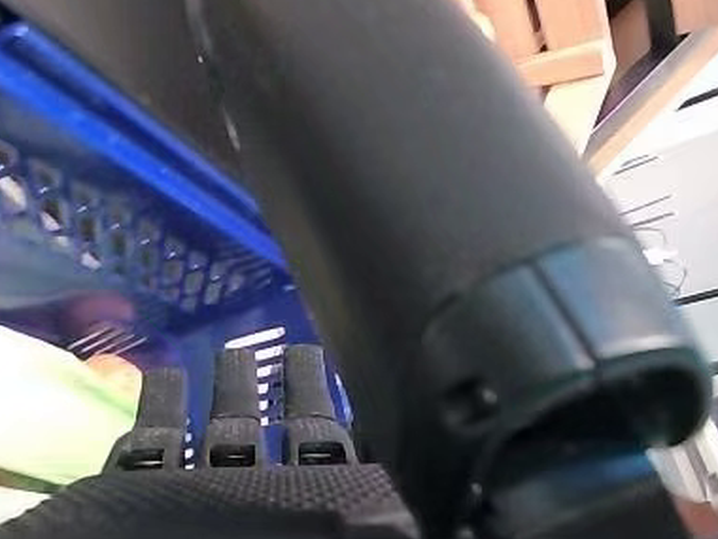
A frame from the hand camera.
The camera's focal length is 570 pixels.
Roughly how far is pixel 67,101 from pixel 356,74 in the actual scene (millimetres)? 264 millimetres
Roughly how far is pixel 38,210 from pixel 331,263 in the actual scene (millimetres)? 322 millimetres
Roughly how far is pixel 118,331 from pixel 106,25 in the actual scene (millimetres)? 245 millimetres
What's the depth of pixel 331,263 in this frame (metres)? 0.065 metres
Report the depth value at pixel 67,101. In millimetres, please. 279 millimetres
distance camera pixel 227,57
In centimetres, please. 8.0 centimetres
